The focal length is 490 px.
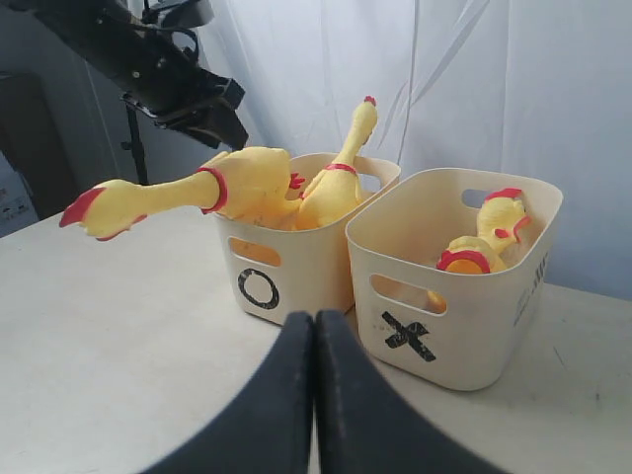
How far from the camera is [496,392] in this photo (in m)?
0.471

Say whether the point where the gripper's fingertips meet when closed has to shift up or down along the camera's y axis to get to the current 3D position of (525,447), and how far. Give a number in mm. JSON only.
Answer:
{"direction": "down", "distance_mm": 164}

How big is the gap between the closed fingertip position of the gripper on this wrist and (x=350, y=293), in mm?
476

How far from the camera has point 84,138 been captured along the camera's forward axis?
1.833m

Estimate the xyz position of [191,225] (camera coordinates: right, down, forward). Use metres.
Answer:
(-0.224, 0.017, 0.879)

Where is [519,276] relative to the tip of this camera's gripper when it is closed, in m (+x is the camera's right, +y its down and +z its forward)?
(0.179, 0.020, 0.306)

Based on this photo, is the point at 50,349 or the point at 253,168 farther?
the point at 50,349

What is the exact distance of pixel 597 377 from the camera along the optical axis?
47.8cm

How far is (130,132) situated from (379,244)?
0.808 meters

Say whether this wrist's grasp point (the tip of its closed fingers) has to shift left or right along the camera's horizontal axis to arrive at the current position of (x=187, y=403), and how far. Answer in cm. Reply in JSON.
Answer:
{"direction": "left", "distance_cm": 12.8}

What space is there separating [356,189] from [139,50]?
32.2 centimetres

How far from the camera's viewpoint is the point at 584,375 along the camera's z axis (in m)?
0.481

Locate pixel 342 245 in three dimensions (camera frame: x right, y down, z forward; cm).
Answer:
(3.0, 3.2, 53.6)

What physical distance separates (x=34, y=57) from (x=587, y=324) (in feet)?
6.366

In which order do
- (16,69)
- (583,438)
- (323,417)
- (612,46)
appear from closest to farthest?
(323,417), (583,438), (612,46), (16,69)

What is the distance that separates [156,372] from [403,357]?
26.9 centimetres

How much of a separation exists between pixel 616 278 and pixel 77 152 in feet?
6.021

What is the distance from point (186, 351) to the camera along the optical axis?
0.568 metres

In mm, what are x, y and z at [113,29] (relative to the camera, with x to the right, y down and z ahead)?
(-170, -157, 413)

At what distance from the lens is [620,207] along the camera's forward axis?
655 millimetres

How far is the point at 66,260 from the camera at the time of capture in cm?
80.3

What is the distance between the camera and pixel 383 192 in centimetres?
59.0

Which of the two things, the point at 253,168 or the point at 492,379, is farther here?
the point at 253,168

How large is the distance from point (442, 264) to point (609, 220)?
1.217 feet

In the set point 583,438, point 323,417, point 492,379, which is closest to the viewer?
point 323,417

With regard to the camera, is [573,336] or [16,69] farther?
[16,69]

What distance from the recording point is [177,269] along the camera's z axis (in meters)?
0.740
